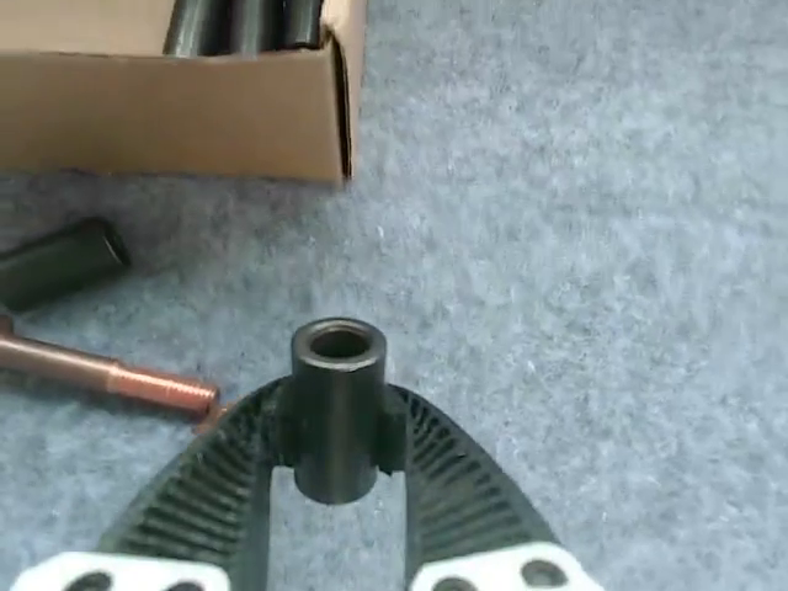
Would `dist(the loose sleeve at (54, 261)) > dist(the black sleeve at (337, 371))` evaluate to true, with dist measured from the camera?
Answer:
Yes
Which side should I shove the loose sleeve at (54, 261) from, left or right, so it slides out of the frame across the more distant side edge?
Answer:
Left
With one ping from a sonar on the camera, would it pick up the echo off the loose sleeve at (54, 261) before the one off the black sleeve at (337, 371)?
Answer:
No
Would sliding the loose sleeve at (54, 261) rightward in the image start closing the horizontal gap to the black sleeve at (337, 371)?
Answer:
Yes
